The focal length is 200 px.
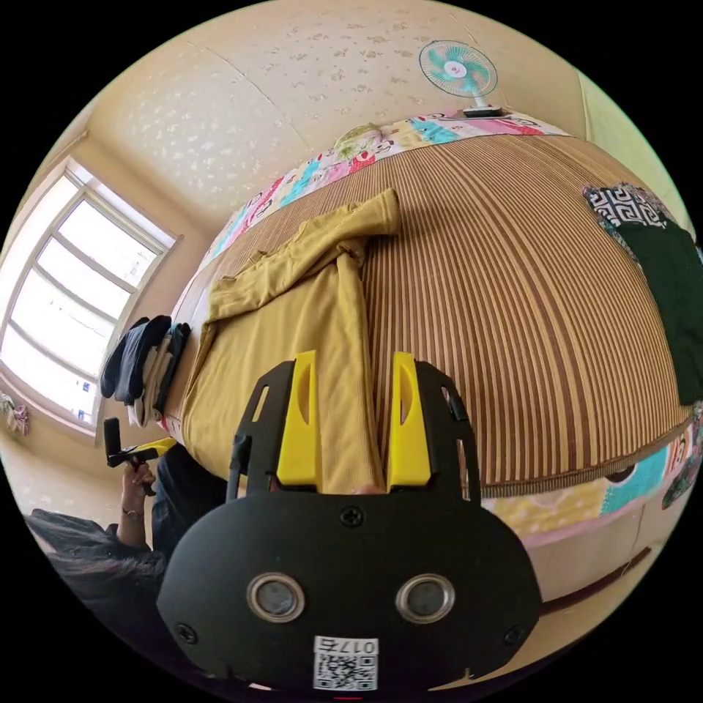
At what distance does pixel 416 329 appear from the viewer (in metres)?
0.195

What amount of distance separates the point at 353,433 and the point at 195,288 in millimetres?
1114

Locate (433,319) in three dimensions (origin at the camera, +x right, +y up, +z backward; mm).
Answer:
(80, 39, -190)

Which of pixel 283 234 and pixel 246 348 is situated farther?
pixel 283 234

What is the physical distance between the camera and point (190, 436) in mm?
310

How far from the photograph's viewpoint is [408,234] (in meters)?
0.257

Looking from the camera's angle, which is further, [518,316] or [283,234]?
[283,234]

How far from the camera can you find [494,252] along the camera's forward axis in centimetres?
18.1

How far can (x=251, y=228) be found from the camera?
2.370ft

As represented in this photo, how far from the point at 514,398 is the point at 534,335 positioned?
6.0 centimetres

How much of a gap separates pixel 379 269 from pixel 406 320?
3.69 inches

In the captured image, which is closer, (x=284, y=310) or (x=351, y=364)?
(x=351, y=364)

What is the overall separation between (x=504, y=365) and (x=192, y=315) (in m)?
0.927

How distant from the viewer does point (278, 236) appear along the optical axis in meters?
0.500

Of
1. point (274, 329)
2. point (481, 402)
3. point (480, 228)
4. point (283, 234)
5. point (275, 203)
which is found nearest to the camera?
point (481, 402)

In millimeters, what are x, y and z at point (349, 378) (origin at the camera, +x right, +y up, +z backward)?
(-3, -20, -204)

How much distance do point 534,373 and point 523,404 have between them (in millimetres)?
28

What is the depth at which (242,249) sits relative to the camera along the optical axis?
0.635 metres

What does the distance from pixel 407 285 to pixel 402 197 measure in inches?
9.15

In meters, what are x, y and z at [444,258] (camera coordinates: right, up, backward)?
(0.108, 0.118, -0.210)

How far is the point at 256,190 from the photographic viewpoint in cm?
110.4

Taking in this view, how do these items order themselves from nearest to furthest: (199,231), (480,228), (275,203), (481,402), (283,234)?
1. (481,402)
2. (480,228)
3. (283,234)
4. (275,203)
5. (199,231)

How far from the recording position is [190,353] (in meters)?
0.494
